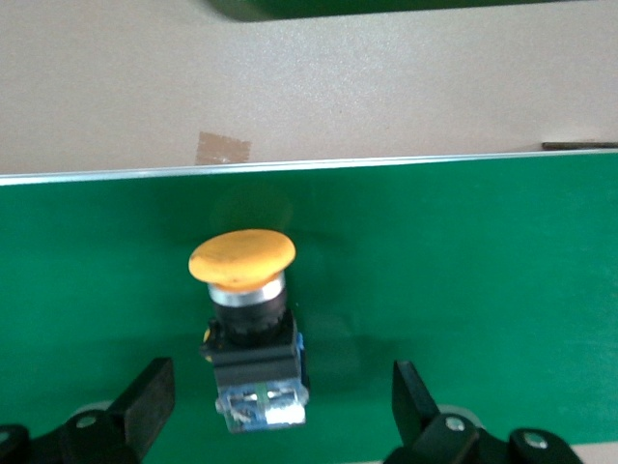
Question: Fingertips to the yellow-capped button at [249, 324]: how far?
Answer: ~3.5 centimeters

